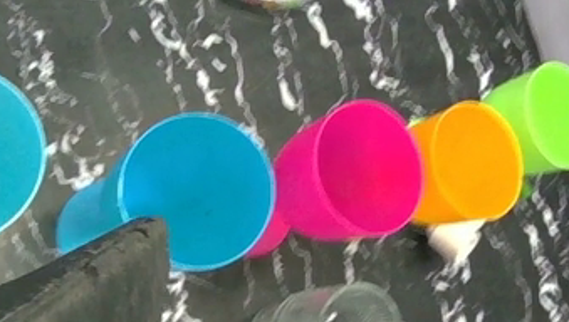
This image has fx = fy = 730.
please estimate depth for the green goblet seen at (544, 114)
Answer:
21.0 inches.
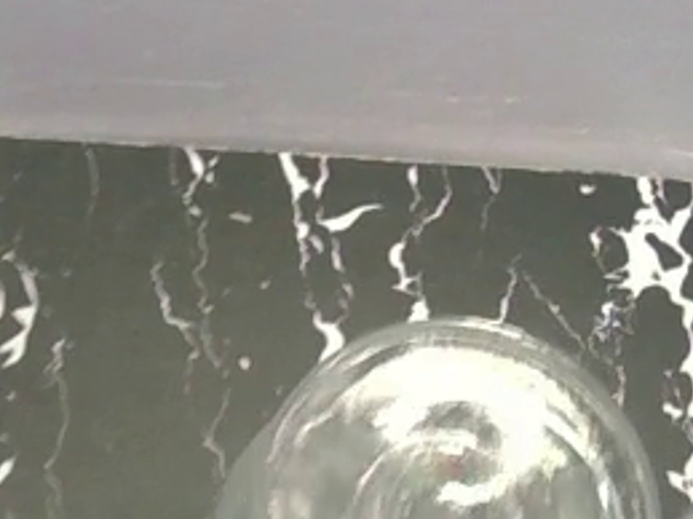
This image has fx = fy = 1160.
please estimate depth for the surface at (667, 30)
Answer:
15.1 inches.
